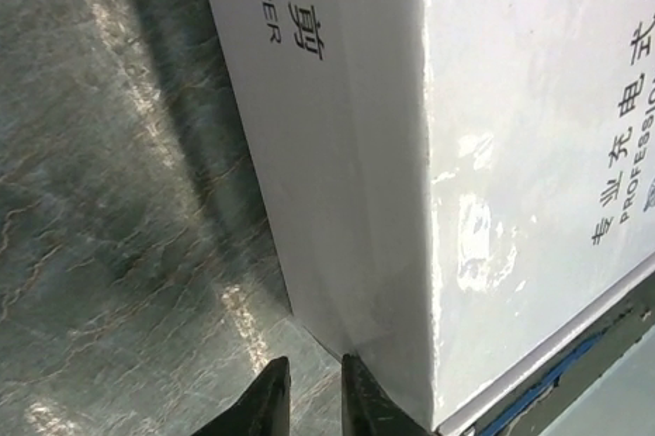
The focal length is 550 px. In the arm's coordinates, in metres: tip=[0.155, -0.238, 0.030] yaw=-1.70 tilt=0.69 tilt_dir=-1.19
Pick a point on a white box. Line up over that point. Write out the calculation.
White box: pixel (446, 111)
Going straight down, the gripper lands at: (266, 322)
Gap right in the image ≈ -0.003 m
Gap up in the image ≈ 0.075 m
Image right, in the arm's axes = (cos(yaw), sin(yaw)) = (cos(-1.70), sin(-1.70)) = (-0.129, -0.992)
Image up, in the arm's axes = (-sin(yaw), cos(yaw)) = (0.992, -0.129)
Move = gap right × image right + gap up × image up = -0.003 × (-0.129, -0.992) + 0.075 × (0.992, -0.129) = (0.075, -0.007) m
Goal = tip + move = (0.155, -0.238) + (0.075, -0.007) = (0.230, -0.245) m
Length of the move = √(0.075² + (-0.007)²) = 0.075 m
Already lined up (within 0.02 m)? 0.075 ≥ 0.02, so no
